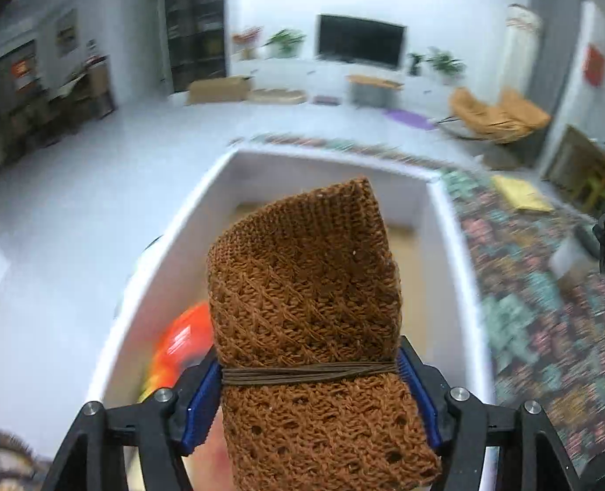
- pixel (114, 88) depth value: 246 centimetres.
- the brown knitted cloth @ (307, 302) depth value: 11 centimetres.
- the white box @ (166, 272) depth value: 27 centimetres.
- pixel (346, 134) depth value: 189 centimetres.
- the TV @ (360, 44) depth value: 209 centimetres.
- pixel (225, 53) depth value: 227 centimetres.
